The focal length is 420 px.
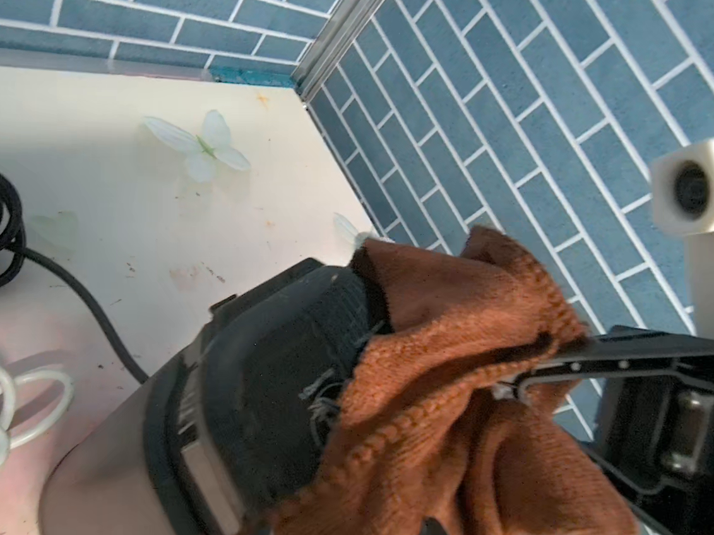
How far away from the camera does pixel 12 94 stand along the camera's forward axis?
0.351m

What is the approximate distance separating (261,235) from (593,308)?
41.6 cm

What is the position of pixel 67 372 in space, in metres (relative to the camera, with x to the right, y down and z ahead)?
(-0.202, 0.069, 0.287)

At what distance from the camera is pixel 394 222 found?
66.7 centimetres

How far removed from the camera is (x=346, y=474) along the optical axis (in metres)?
0.109

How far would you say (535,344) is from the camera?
0.142 metres

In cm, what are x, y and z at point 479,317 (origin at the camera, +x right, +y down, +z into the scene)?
(3.8, 1.5, 13.4)

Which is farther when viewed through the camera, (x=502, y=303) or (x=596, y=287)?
(x=596, y=287)

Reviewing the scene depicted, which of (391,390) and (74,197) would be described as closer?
(391,390)

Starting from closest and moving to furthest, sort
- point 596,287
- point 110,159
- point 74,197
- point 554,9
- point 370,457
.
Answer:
point 370,457
point 74,197
point 110,159
point 554,9
point 596,287

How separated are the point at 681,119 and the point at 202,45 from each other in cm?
53.6

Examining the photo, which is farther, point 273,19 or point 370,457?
point 273,19

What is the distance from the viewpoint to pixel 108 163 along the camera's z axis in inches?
15.00

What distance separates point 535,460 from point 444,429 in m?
0.029

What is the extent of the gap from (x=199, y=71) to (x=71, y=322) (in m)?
0.356

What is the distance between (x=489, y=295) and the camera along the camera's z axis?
138 millimetres

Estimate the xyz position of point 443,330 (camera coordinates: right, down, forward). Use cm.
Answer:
(2.6, 1.8, 12.9)

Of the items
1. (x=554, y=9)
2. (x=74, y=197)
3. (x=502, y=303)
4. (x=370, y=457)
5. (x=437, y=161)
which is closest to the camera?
(x=370, y=457)

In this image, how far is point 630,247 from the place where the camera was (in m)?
0.498

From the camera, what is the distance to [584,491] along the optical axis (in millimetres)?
120

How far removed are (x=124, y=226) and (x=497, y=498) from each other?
0.355m

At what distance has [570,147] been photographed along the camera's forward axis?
19.97 inches

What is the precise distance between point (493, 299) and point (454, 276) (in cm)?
1.5
